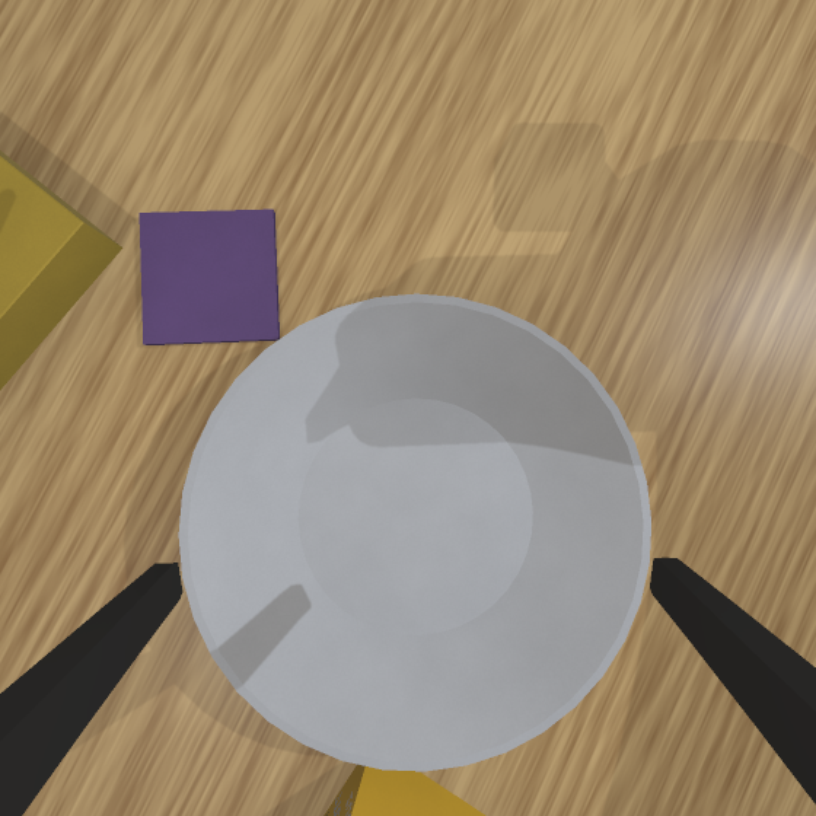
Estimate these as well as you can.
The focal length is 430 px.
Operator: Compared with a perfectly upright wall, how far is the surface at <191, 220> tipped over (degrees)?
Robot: 90°
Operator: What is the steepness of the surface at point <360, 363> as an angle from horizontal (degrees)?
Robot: 35°
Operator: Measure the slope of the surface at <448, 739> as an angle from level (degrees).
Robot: 35°
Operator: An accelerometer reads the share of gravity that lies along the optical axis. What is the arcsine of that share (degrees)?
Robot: 87°
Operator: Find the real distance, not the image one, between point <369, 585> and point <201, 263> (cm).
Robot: 14.3 centimetres
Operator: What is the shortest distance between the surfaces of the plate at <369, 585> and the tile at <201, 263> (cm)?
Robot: 2.1 centimetres
